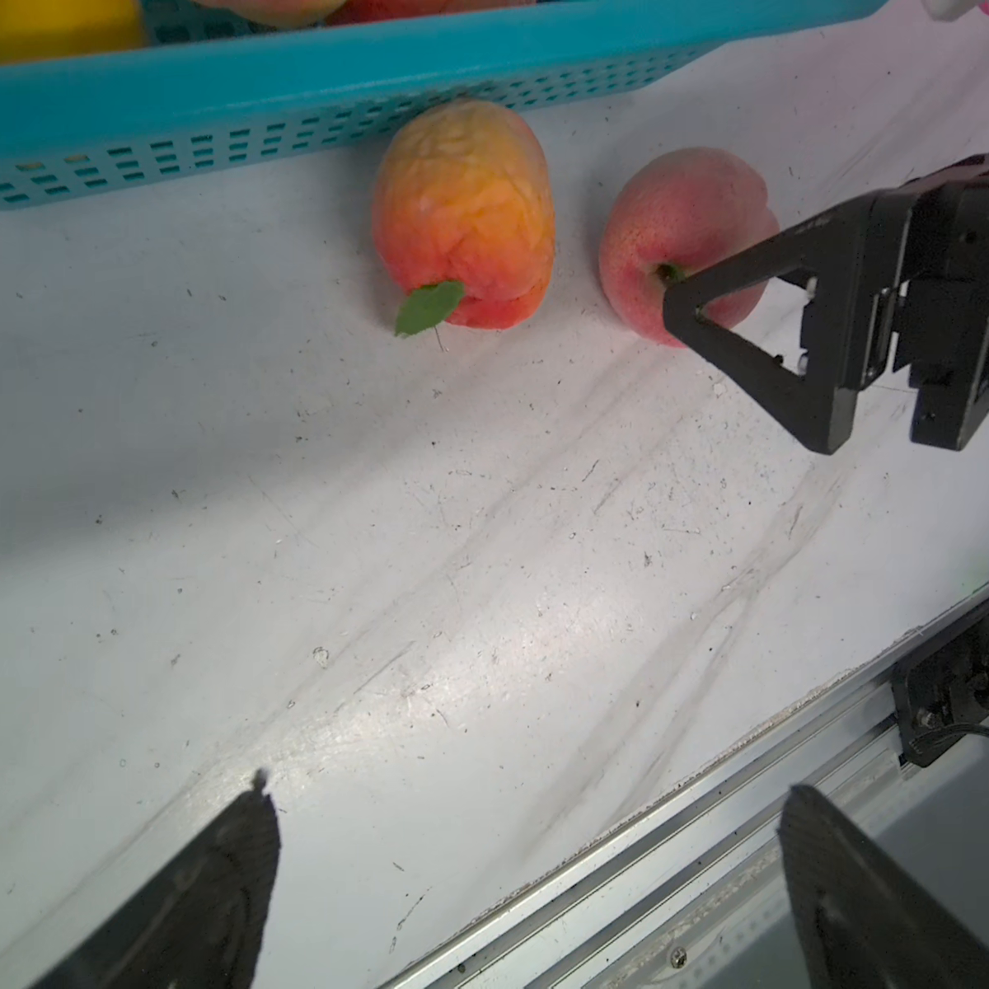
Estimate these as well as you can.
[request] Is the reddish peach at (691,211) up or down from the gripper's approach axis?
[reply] up
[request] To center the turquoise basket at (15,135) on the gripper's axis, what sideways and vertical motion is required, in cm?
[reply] left: 8.8 cm; up: 9.7 cm
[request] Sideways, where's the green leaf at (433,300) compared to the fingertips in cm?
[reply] left: 2.8 cm
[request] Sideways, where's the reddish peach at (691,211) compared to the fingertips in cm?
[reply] right: 6.7 cm
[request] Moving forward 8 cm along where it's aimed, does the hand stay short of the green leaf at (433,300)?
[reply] yep
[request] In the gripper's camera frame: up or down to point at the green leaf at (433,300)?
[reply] up
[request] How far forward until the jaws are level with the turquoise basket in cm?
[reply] 5.3 cm
